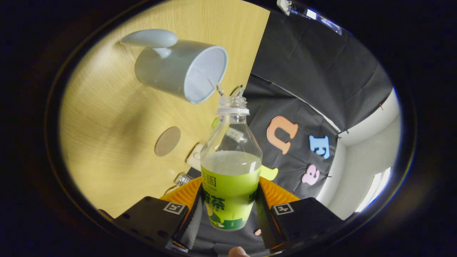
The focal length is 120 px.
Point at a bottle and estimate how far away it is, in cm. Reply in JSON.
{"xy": [230, 154], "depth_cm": 9.4}
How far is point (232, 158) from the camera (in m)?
0.093
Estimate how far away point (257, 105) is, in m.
0.903
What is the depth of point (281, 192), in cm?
9.1
